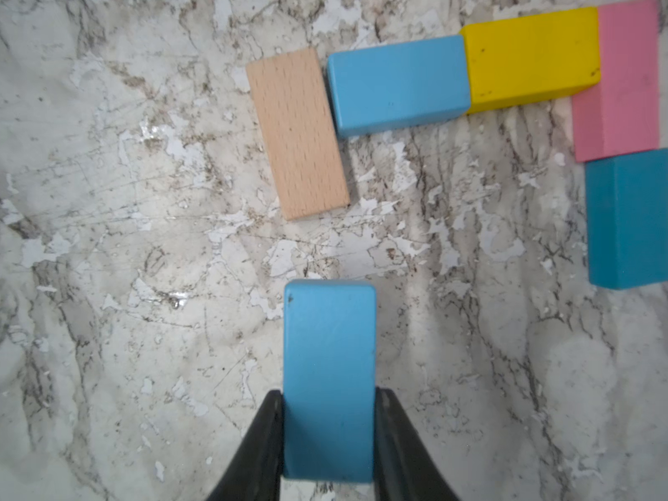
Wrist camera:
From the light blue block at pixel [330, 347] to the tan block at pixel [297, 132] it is 7.8 centimetres.
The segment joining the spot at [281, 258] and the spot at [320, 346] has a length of 5.6 centimetres.
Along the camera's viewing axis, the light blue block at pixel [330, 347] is 8.5 centimetres out.
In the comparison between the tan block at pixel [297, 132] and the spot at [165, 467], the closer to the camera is the tan block at pixel [297, 132].
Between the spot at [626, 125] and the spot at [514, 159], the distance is 4.6 centimetres.
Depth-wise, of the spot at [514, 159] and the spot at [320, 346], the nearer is the spot at [320, 346].
